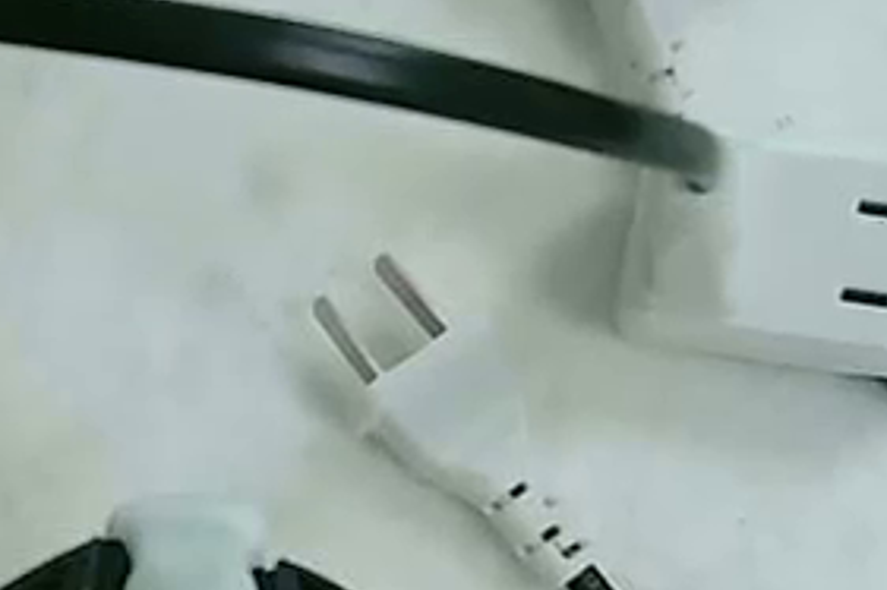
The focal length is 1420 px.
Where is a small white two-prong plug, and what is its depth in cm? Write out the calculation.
Position in the image: (440, 408)
Opposite edges: (419, 474), (509, 364)
Span in pixels = √((509 − 419)² + (474 − 364)²) = 142 px
Physical span ≈ 2.2 cm
Distance from the camera = focal length × physical span ÷ span in pixels = 1420 × 2.2 ÷ 142 = 22.0 cm
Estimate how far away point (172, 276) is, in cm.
21.7
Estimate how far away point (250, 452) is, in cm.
20.9
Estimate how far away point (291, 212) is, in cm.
22.1
